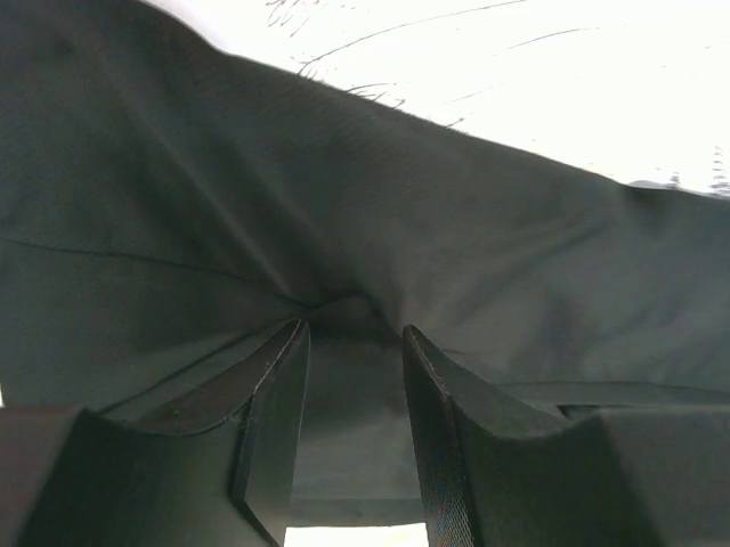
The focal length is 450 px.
Report the depth value at pixel (396, 246). A rough figure will do. Tell me briefly.

I'd estimate 15 centimetres.

How far into the scene is pixel (552, 278), counting from the camera? A rough figure will do. Tell me briefly.

Around 17 centimetres.

Can you tell how far pixel (379, 318) is from the camera? A rough figure will do. Tell me briefly.

I'd say 16 centimetres.

